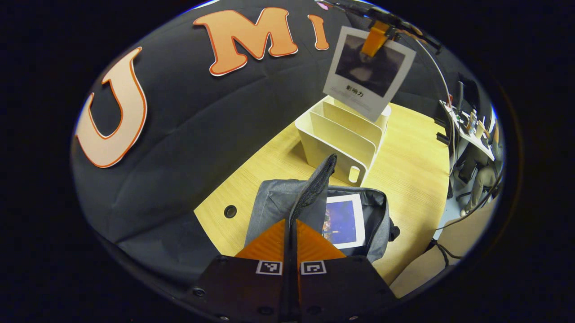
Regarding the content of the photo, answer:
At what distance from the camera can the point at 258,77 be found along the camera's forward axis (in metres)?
0.388

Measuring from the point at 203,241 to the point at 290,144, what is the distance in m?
0.627

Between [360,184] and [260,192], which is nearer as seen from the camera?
[360,184]

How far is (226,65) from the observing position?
0.915 feet

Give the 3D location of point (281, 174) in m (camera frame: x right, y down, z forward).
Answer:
(-0.019, 0.048, 0.534)

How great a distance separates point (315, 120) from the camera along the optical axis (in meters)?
0.446

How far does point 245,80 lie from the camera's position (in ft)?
1.188

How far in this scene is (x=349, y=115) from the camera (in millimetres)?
428

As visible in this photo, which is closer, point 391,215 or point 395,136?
point 391,215

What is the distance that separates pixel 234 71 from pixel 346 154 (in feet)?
1.340

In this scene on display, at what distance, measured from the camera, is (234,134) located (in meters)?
0.469

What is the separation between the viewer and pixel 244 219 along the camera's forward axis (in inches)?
17.38

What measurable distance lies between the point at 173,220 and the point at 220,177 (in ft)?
1.026

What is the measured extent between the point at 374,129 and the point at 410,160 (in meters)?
0.236

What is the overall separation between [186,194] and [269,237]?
0.483 meters

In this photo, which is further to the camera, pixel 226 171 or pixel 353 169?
pixel 226 171

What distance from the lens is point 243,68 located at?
1.065 ft

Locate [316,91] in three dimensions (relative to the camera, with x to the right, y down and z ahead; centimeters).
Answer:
(16.5, -44.9, 68.8)

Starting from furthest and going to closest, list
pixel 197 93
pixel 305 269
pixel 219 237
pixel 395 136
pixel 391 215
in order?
pixel 395 136
pixel 219 237
pixel 391 215
pixel 197 93
pixel 305 269

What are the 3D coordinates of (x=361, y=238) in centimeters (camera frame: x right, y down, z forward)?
(19.1, 21.9, 28.3)

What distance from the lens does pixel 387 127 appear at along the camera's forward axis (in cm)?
54.6

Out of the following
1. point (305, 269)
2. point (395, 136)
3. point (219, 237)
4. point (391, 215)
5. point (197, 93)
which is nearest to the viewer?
point (305, 269)

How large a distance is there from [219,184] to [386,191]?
0.631 meters
